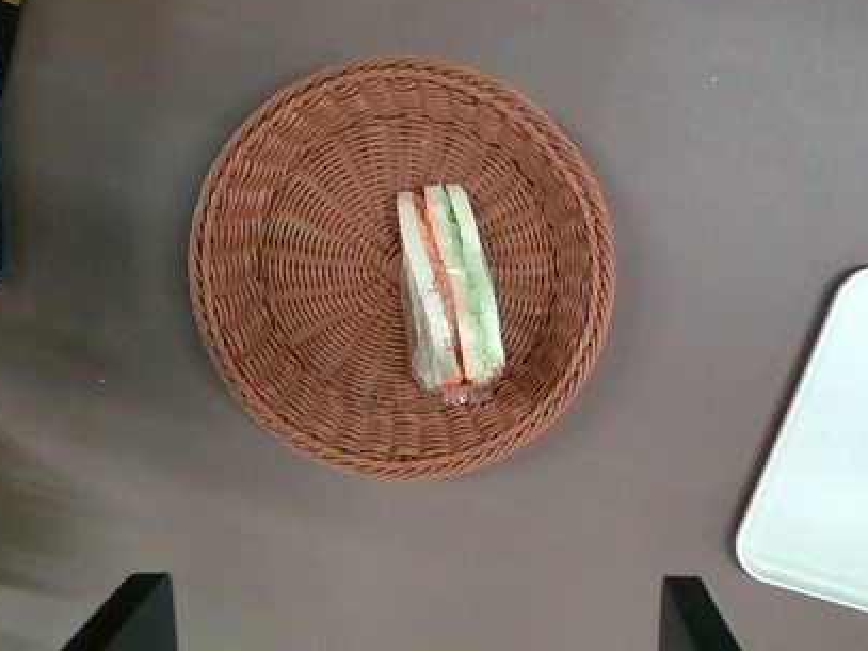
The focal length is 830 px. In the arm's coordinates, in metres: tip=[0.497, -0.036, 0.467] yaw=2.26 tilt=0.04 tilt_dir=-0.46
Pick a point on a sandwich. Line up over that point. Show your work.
Sandwich: at (448, 289)
Where the gripper would land: (484, 299)
Offset right in the image ≈ -0.023 m
Offset up in the image ≈ 0.006 m
Image right, in the arm's axes = (cos(yaw), sin(yaw)) = (cos(2.26), sin(2.26)) = (-0.636, 0.772)
Image up, in the arm's axes = (-sin(yaw), cos(yaw)) = (-0.772, -0.636)
Move = offset right · image right + offset up · image up = -0.023 · (-0.636, 0.772) + 0.006 · (-0.772, -0.636) = (0.010, -0.022) m
Goal = tip + move = (0.497, -0.036) + (0.010, -0.022) = (0.507, -0.058) m
Distance to move = √(0.010² + (-0.022)²) = 0.024 m
Already lined up (within 0.02 m)? 0.024 ≥ 0.02, so no
